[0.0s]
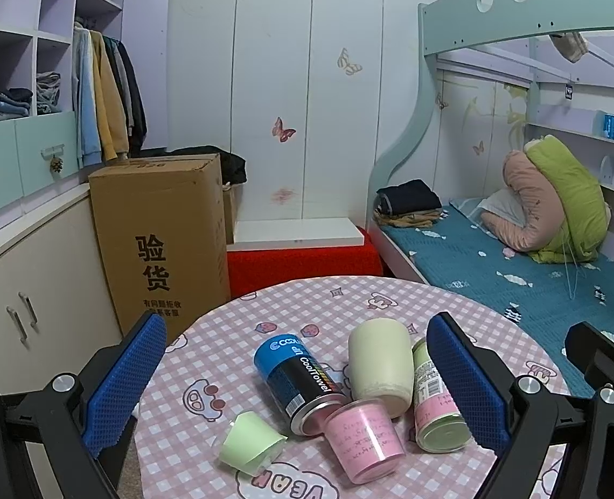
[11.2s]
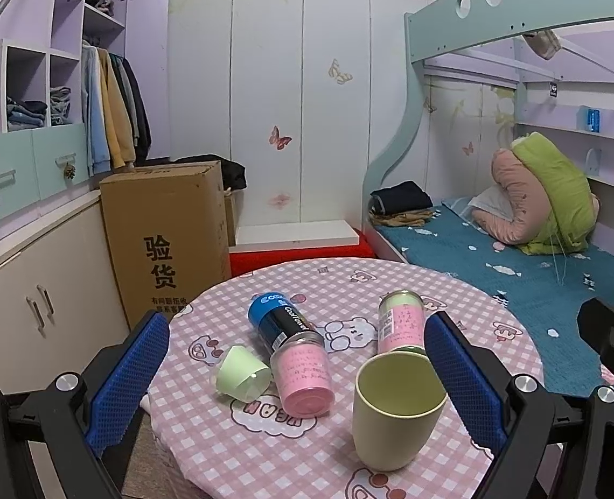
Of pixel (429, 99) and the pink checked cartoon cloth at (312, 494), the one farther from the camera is pixel (429, 99).
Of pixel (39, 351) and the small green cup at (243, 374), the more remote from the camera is pixel (39, 351).
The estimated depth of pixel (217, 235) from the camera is 120 centimeters.
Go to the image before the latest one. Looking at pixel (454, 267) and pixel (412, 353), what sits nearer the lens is pixel (412, 353).
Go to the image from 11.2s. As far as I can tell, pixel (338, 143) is 179 centimeters from the camera.
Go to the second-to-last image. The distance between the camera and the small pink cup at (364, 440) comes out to 25 centimeters.
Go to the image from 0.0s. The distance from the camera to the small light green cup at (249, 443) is 25 centimeters.
